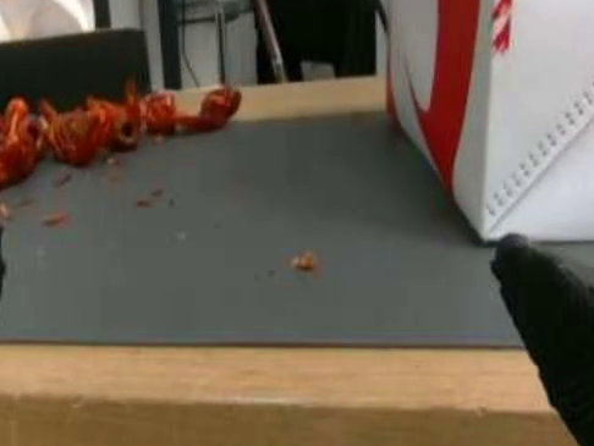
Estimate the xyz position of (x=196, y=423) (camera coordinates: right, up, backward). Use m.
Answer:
(-0.035, -0.052, -0.201)

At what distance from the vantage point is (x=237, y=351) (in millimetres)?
225

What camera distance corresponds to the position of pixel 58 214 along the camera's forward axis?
1.241ft

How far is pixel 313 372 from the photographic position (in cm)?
21.3

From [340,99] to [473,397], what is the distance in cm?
50.3

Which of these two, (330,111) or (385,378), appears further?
(330,111)

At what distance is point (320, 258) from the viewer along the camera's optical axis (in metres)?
0.296

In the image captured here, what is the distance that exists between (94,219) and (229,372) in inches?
7.50

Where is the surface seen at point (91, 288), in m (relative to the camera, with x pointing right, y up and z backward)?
(-0.101, -0.025, -0.280)

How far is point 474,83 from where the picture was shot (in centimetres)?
30.0

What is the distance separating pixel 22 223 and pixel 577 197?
0.316 meters

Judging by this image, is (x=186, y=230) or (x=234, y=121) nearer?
(x=186, y=230)

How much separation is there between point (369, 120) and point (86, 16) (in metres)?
0.437

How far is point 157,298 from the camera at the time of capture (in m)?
0.266

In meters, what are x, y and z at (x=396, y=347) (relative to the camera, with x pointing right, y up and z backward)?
(0.035, -0.034, -0.225)

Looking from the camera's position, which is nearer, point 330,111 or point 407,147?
point 407,147

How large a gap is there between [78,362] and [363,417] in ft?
0.358

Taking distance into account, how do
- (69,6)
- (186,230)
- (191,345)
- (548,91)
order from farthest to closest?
(69,6) → (186,230) → (548,91) → (191,345)

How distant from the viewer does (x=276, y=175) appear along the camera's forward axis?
43.1cm

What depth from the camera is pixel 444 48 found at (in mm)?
344

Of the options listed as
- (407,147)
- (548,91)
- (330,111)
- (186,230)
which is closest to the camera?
(548,91)

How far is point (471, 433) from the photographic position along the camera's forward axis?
19.4 centimetres

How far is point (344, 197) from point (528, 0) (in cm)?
13.7
